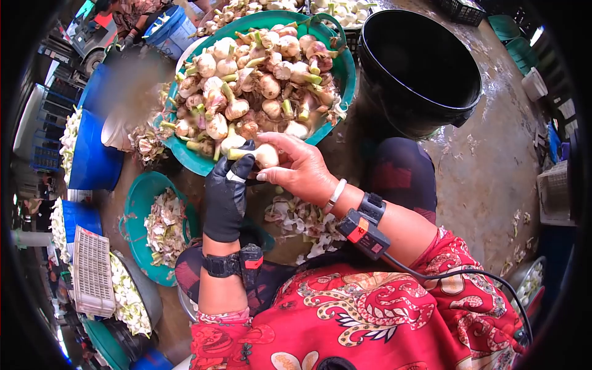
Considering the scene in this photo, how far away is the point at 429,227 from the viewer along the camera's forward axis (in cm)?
21.4

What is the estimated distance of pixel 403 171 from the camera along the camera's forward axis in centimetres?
25.7

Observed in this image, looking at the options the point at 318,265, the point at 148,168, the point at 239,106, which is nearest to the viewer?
the point at 318,265

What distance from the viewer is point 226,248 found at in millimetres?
259

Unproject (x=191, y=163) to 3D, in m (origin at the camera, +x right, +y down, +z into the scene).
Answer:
(-0.254, -0.037, 0.418)

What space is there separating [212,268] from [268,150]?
7.87 inches

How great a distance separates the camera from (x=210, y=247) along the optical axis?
0.252 meters

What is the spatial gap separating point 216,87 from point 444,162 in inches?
34.88

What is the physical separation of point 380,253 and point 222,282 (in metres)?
0.233

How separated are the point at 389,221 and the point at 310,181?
0.121 meters

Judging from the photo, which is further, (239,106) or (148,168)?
(148,168)

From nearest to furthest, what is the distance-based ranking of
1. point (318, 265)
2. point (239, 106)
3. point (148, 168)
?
point (318, 265), point (239, 106), point (148, 168)

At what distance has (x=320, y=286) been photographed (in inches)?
9.68

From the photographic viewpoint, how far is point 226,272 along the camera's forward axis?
0.250m

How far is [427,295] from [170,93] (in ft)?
2.559

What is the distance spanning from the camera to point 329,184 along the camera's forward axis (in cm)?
25.0

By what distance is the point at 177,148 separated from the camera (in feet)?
1.451

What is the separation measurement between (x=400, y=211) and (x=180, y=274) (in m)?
0.446

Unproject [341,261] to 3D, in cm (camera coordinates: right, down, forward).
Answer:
(8.8, 15.4, 32.2)

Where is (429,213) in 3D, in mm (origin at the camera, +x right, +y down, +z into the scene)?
(224, 58, 253)

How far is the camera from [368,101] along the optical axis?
490 mm
